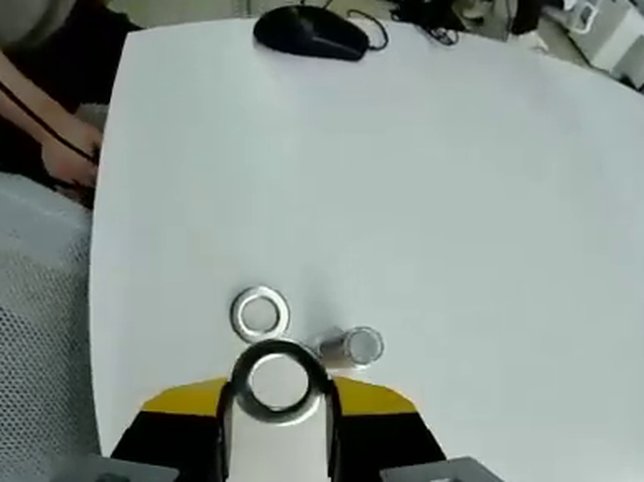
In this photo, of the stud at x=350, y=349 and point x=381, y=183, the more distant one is point x=381, y=183.
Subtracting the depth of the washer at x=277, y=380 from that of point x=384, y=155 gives 7.6 centimeters.
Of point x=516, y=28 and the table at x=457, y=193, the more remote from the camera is point x=516, y=28.
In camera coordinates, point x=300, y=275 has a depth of 22.5 centimeters.
